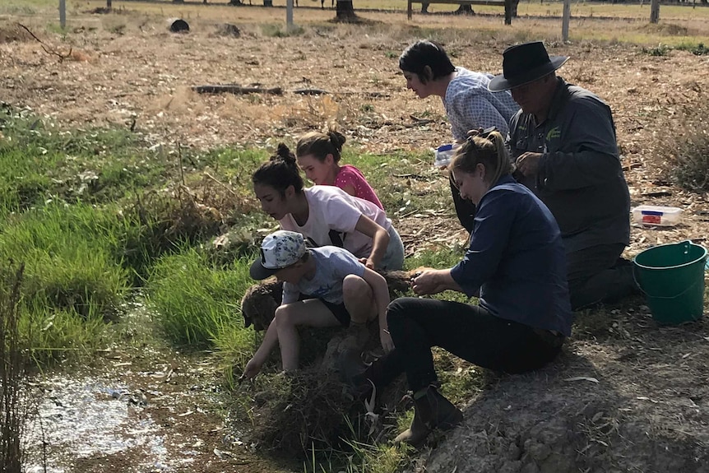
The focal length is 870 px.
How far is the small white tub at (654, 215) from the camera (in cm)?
605.1
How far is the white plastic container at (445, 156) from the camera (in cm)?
558.6
